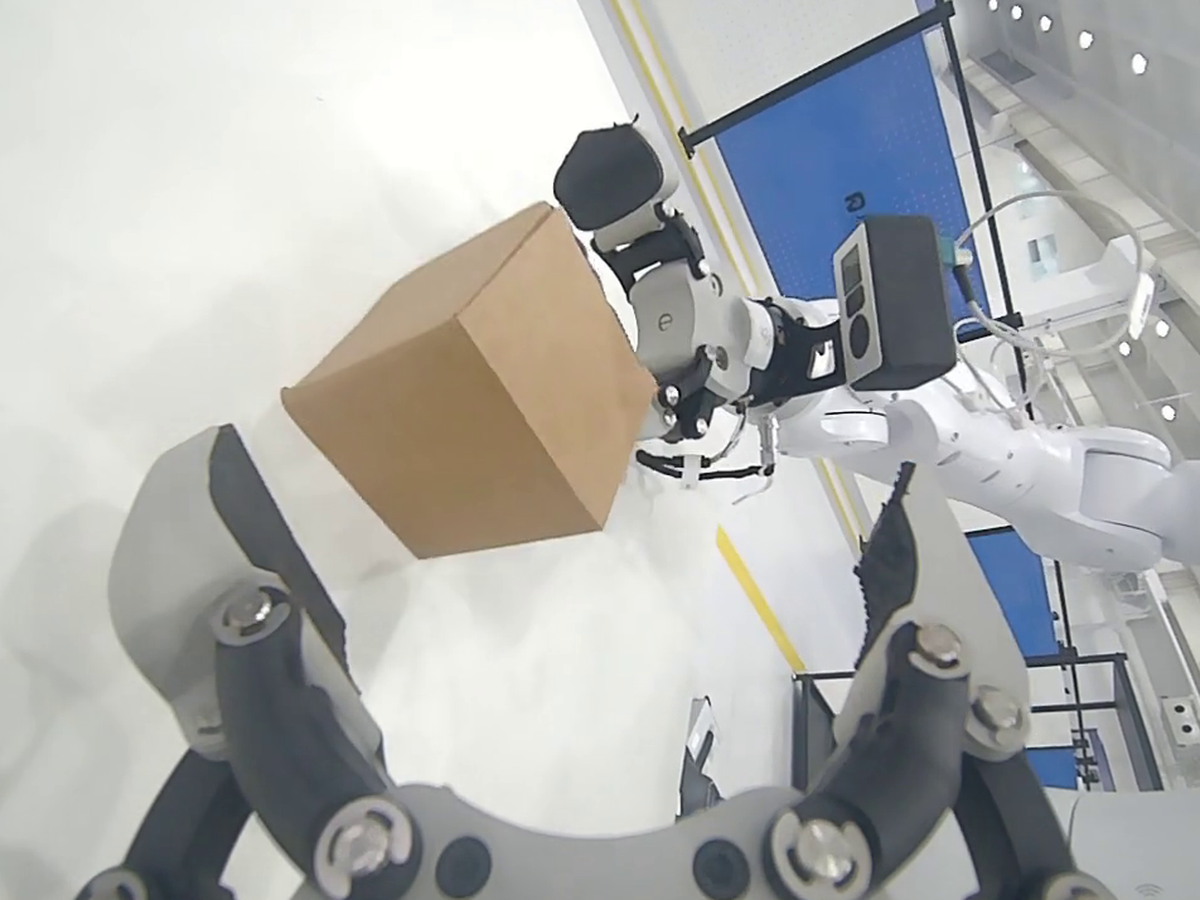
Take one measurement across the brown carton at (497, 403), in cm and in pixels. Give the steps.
Physical span ~ 11.3 cm
Edges: (352, 484), (624, 334)
Span in the image = sqrt((624 - 352)**2 + (484 - 334)**2) = 311 px
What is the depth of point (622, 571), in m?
0.365
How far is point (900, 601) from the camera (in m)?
0.093
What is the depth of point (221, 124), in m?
0.196
